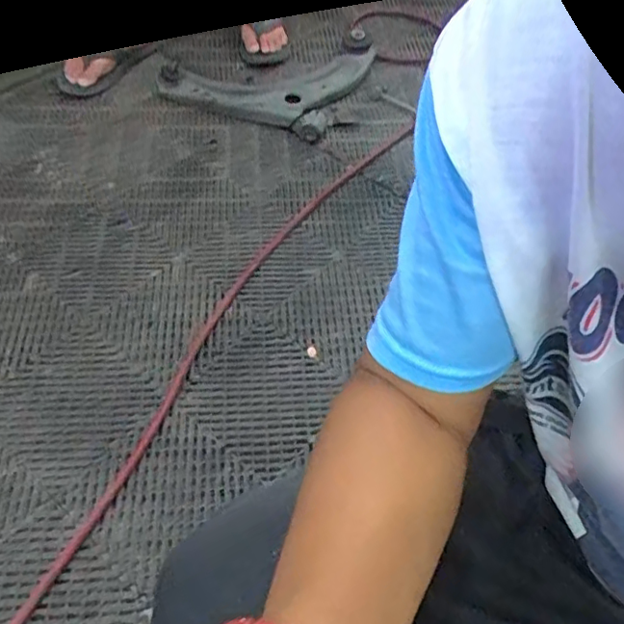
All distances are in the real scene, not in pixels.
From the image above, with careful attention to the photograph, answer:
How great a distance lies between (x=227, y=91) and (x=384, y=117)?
0.349 m

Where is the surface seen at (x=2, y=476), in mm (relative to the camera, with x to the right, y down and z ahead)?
(-417, 221, 782)

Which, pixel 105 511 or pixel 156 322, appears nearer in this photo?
pixel 105 511

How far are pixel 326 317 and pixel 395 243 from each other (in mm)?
223

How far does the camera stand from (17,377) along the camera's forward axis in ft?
2.849

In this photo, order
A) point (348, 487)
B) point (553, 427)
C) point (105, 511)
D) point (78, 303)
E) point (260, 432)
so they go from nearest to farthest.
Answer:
point (348, 487)
point (553, 427)
point (105, 511)
point (260, 432)
point (78, 303)

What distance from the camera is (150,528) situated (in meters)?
0.758

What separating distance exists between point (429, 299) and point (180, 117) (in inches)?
40.78

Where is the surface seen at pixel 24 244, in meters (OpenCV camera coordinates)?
(-0.519, -0.123, 1.048)

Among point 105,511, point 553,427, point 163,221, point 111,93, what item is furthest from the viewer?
point 111,93

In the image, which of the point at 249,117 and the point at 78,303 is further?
the point at 249,117

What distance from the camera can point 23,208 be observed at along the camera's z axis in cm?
108.2

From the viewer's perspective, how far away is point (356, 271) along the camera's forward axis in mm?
1021

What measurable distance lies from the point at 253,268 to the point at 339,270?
15.0 centimetres

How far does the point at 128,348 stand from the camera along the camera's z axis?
90.5cm

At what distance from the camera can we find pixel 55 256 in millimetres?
1010

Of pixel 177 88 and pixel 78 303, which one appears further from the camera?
pixel 177 88

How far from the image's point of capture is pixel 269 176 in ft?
3.747

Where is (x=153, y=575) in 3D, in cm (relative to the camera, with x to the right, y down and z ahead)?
(-19.7, 32.8, 72.2)

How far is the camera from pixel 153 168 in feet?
3.722

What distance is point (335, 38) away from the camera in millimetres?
1293

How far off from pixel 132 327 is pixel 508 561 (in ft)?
2.249

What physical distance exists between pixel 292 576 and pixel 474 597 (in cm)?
20.2
